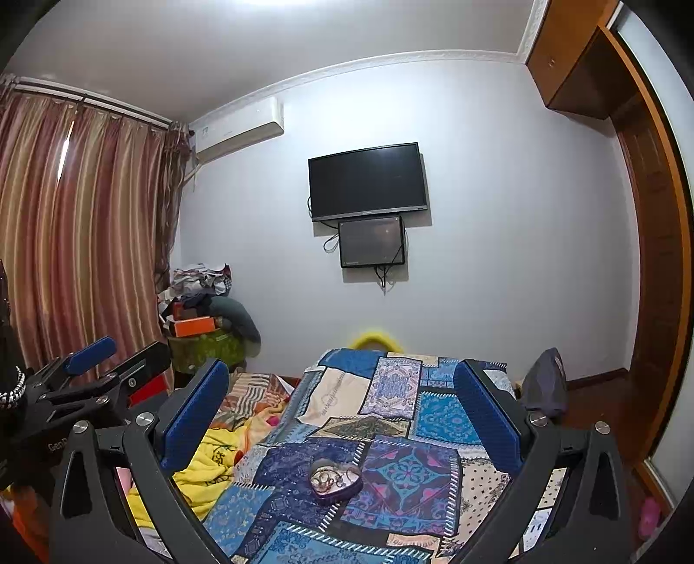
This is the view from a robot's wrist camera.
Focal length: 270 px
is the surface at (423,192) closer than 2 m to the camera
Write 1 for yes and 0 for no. 1
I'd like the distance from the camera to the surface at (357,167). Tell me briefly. Depth: 1.57 m.
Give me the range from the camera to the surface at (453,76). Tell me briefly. It's 1.35 m away.
